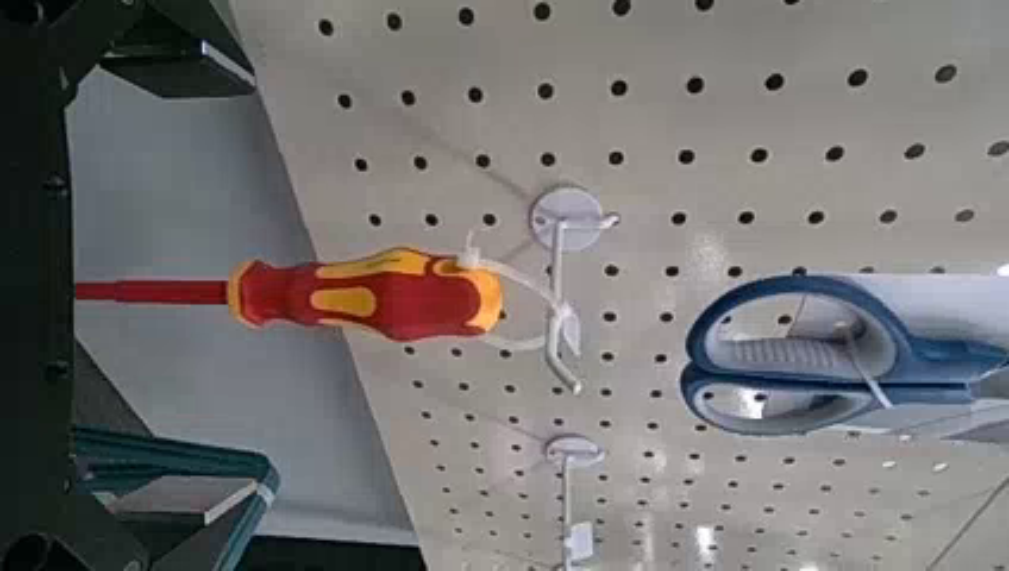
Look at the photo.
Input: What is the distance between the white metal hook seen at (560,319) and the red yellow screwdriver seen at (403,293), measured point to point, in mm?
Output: 56 mm
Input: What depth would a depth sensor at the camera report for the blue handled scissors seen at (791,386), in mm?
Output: 164 mm
